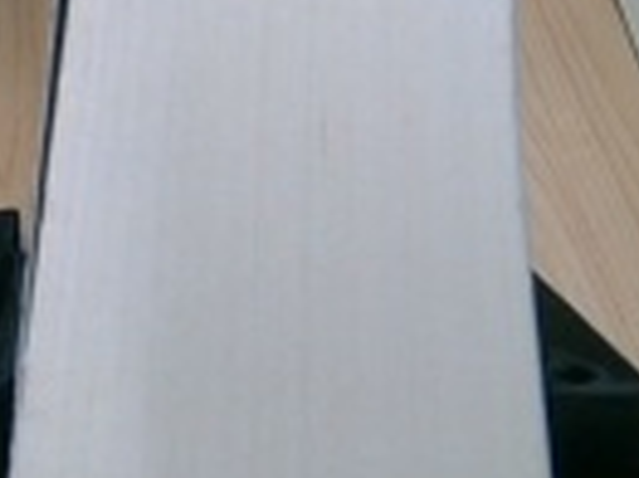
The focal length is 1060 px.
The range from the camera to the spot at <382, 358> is 75 millimetres.
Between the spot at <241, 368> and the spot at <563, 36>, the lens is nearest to the spot at <241, 368>.
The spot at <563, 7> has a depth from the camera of 404 millimetres.
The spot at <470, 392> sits 75 millimetres from the camera.
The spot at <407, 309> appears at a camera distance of 76 millimetres.
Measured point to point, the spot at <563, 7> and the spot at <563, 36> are 13 millimetres apart.
